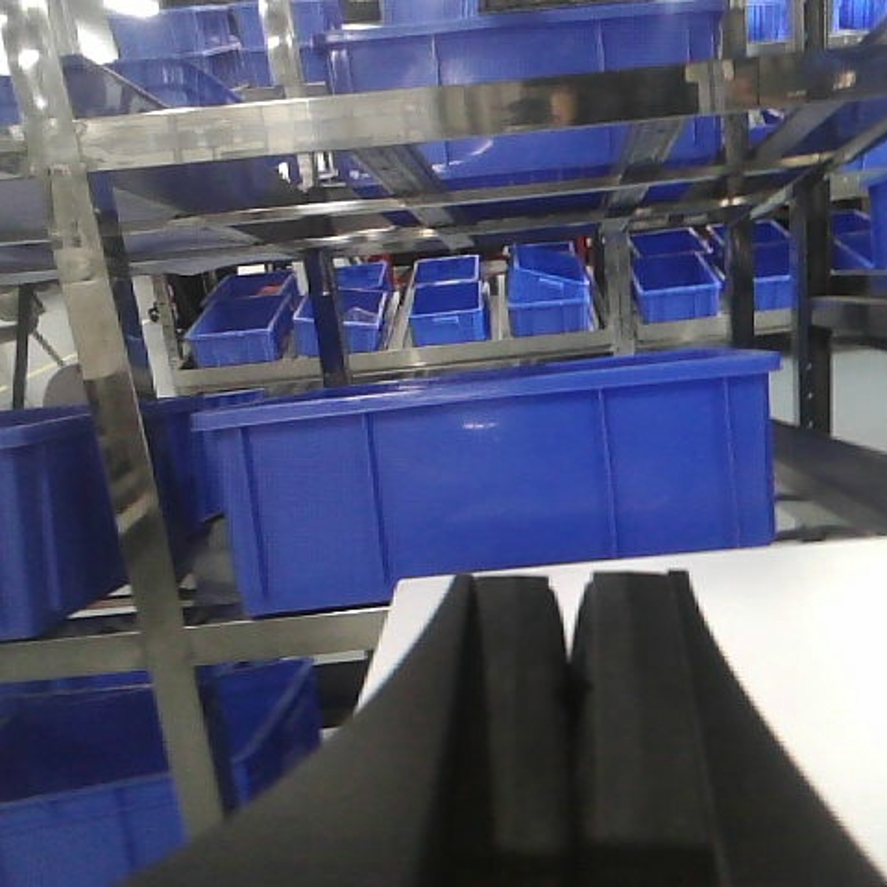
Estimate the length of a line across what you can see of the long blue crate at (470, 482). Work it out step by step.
Actual size ≈ 44.3 cm
Edges: (227, 516), (771, 442)
Size in pixels = √((771 - 227)² + (516 - 442)²) = 549 px
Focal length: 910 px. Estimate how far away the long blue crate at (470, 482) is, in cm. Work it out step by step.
Distance from the camera = focal length · actual size / size in pixels = 910 · 44.3 / 549 = 73.4 cm
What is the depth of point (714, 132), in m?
1.08
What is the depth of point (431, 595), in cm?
63.0
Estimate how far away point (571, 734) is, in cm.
8.8
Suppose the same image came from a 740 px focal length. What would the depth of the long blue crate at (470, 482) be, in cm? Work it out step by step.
Distance from the camera = focal length · actual size / size in pixels = 740 · 44.3 / 549 = 59.7 cm
